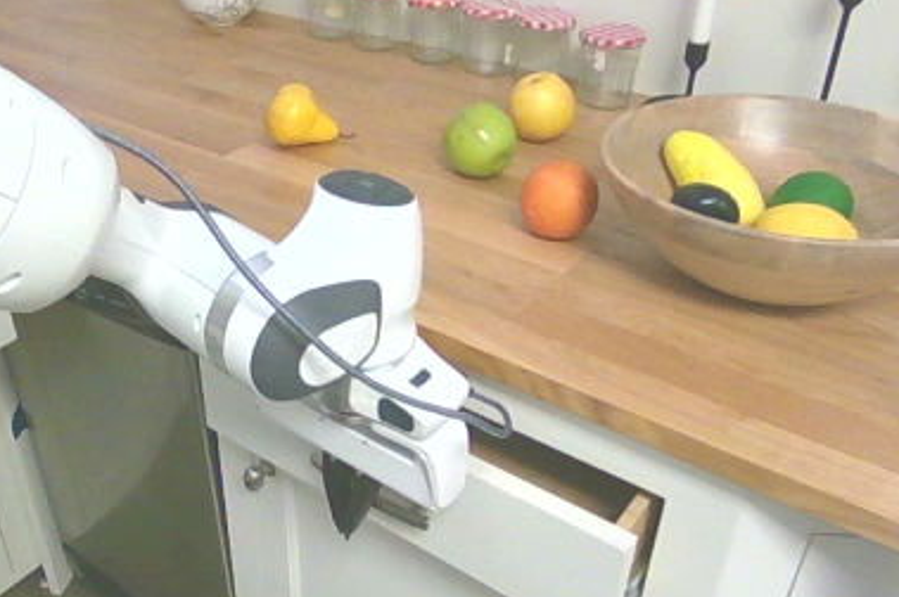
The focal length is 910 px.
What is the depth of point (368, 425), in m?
0.72
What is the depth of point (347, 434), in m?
0.74
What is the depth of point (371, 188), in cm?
61.2
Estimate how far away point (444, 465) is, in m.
0.68
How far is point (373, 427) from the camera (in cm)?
72.2
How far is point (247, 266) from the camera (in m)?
0.59
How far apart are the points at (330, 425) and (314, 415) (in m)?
0.02
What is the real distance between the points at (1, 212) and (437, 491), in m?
0.43
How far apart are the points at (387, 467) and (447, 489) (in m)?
0.06
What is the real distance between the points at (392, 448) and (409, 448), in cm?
1.6
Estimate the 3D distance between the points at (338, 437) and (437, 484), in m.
0.10
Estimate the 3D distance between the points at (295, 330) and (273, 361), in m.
0.02
